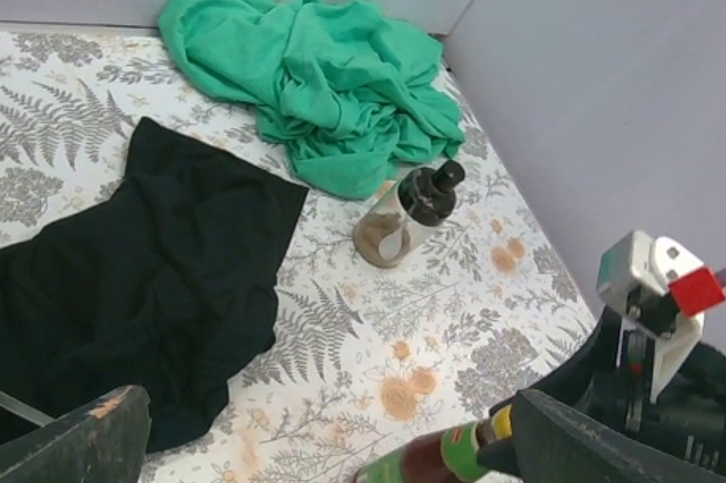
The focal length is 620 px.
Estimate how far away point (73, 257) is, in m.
0.473
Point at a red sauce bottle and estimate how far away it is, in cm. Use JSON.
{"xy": [430, 469], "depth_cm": 45.0}
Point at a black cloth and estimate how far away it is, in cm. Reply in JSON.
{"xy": [145, 289], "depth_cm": 46.5}
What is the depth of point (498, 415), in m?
0.413
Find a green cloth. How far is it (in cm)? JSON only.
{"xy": [338, 78], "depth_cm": 68.4}
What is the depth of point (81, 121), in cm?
58.5
